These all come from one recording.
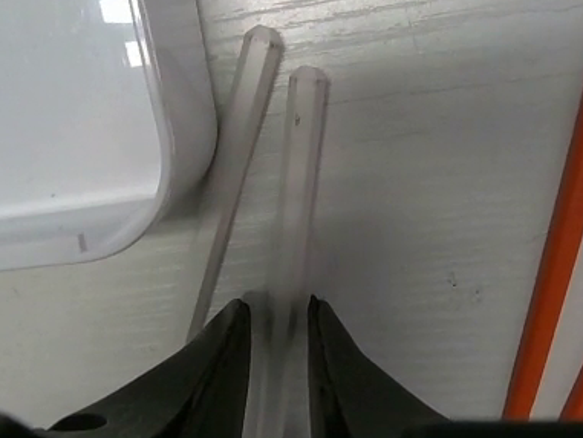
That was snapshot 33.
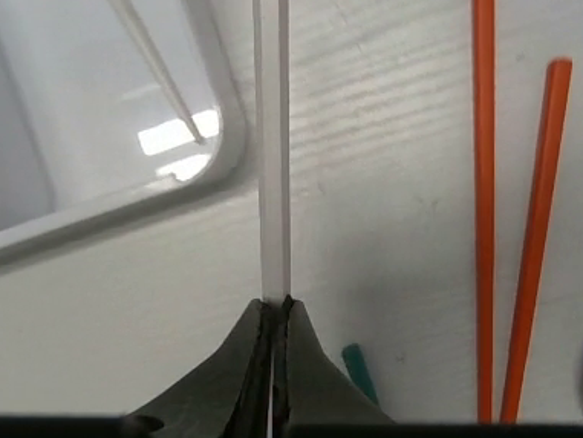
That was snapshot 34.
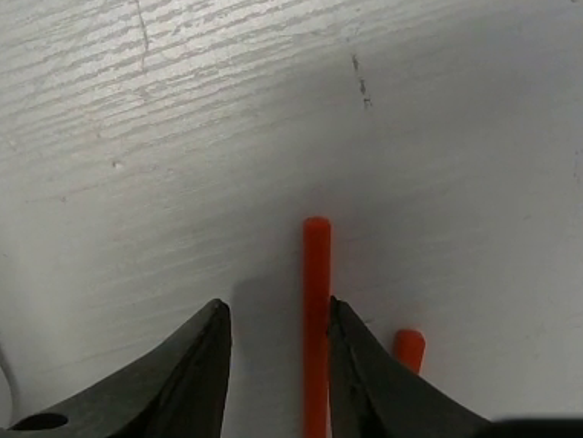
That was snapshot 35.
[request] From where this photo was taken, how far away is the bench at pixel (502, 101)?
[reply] It's 145 millimetres away.
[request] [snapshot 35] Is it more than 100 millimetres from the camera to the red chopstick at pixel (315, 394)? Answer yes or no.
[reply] Yes.
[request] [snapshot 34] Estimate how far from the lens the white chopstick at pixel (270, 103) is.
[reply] Its depth is about 215 millimetres.
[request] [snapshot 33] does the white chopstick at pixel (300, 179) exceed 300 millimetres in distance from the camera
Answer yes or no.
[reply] No.
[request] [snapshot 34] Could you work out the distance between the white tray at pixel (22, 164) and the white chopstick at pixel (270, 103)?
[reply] They're about 91 millimetres apart.
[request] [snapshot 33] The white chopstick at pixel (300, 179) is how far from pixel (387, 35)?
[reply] roughly 37 millimetres
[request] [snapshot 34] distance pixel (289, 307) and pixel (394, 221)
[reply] 90 millimetres
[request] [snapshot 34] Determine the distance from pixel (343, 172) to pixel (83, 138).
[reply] ~97 millimetres
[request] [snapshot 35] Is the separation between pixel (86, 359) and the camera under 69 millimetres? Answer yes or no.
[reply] No.
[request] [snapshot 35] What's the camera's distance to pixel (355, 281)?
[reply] Approximately 155 millimetres.
